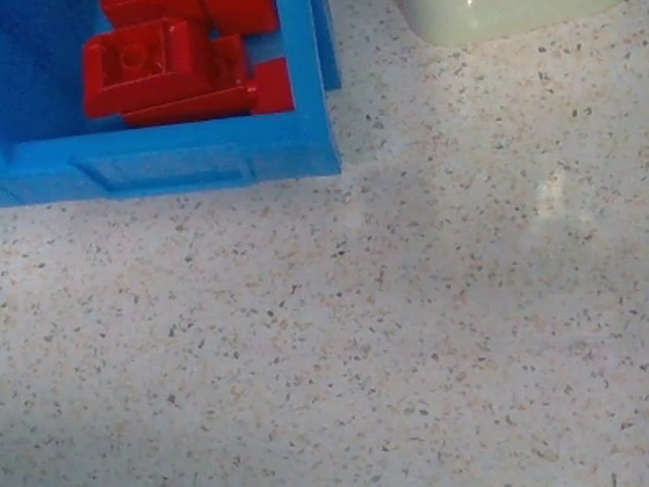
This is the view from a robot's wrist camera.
(1) What's the camera's distance to point (147, 40)? Tell me briefly.
Solution: Point (147, 40) sits 31.1 centimeters from the camera.
(2) What's the camera's distance to point (448, 448)? Tell me briefly.
Solution: Point (448, 448) sits 26.0 centimeters from the camera.
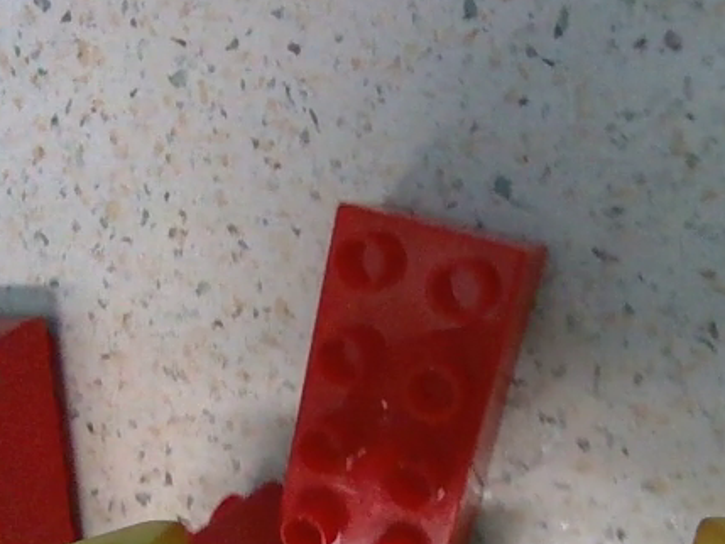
(3) What's the camera's distance to point (418, 173)? Tell me briefly.
Solution: Point (418, 173) sits 12.1 centimeters from the camera.
(4) What's the camera's distance to point (512, 87)? Tell me briefly.
Solution: Point (512, 87) sits 11.2 centimeters from the camera.
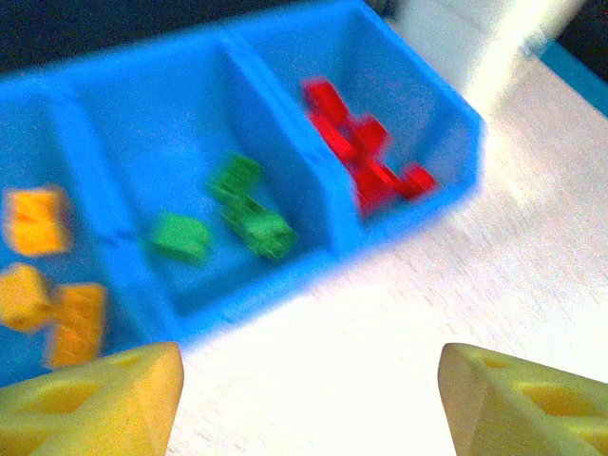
(5) What's the camera's distance to point (589, 347)? Tell me briefly.
Solution: Point (589, 347) sits 34.7 centimeters from the camera.
(6) What's the camera's distance to point (329, 249)? Tell me briefly.
Solution: Point (329, 249) sits 30.3 centimeters from the camera.
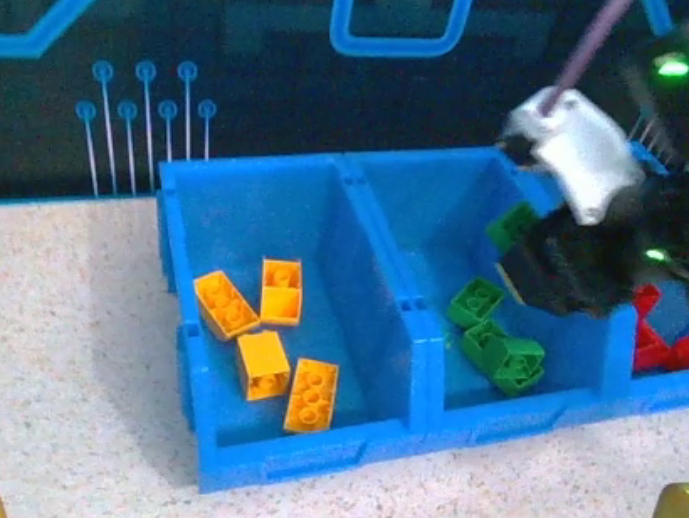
(7) What's the camera's distance to point (101, 392)? Tell me briefly.
Solution: Point (101, 392) sits 48.1 centimeters from the camera.
(8) What's the camera's distance to point (182, 401)? Tell me briefly.
Solution: Point (182, 401) sits 43.3 centimeters from the camera.
